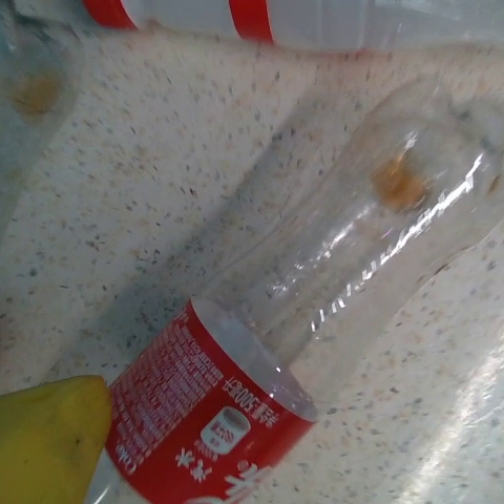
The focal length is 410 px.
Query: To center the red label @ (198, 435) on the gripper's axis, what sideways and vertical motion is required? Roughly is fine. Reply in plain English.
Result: The gripper is lined up with the red label @ (198, 435) once it moves 0.03 metres left and 0.03 metres down.
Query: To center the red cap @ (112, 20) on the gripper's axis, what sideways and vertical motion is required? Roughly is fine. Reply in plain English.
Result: The gripper is lined up with the red cap @ (112, 20) once it moves 0.08 metres left and 0.08 metres up.
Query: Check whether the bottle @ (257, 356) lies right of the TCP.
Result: No.
